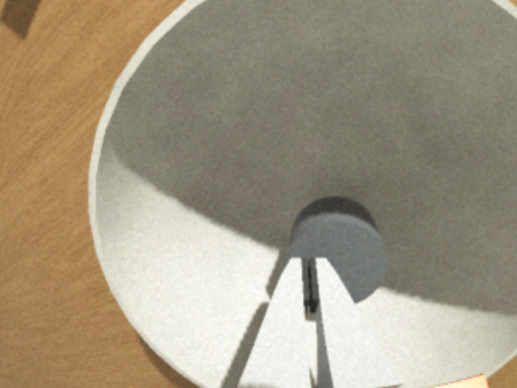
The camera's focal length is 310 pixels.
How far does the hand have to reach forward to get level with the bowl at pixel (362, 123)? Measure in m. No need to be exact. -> 0.05 metres.
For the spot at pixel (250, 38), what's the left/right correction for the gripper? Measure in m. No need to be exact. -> 0.02 metres to the left.
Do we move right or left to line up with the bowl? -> Right.
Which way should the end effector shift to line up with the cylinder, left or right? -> Right.
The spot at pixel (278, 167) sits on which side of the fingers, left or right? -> Left.
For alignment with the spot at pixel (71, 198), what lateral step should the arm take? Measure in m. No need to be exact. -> 0.15 metres to the left.
